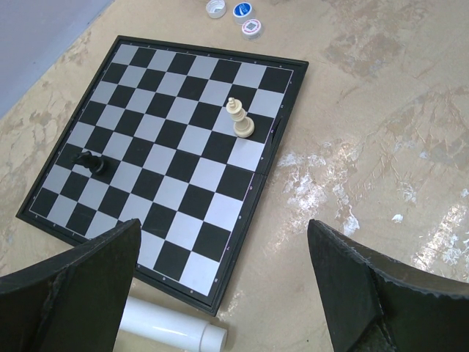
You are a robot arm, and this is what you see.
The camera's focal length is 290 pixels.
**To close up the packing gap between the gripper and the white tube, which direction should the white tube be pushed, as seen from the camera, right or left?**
right

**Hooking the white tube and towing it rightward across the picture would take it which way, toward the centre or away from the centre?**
toward the centre

